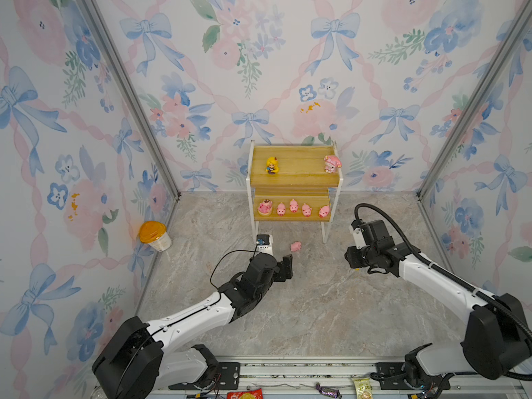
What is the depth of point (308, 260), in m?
1.011
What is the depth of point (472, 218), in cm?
94.8
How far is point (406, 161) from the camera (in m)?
1.134
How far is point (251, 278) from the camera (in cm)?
62.3
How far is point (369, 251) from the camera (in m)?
0.735
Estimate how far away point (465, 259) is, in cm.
97.8
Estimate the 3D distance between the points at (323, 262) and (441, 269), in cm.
50.8
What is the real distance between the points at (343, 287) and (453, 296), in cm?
47.7
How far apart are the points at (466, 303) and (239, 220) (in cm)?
86.5
